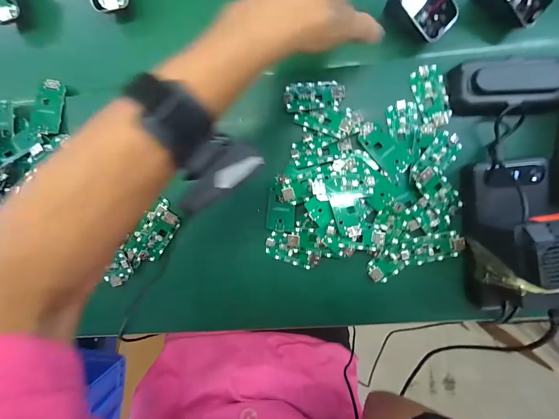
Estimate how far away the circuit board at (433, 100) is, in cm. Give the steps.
Edge pixels: (421, 65), (438, 128)
True size ≈ 7.0 cm
Size in the image = √((438 - 421)² + (128 - 65)²) = 65 px
Focal length ≈ 260 px
Distance from the camera = focal length · true size / size in the image = 260 · 7.0 / 65 = 28.0 cm
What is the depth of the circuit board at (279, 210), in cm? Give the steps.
Edge pixels: (277, 184), (272, 231)
True size ≈ 5.3 cm
Size in the image = √((277 - 272)² + (231 - 184)²) = 47 px
Distance from the camera = focal length · true size / size in the image = 260 · 5.3 / 47 = 29.3 cm
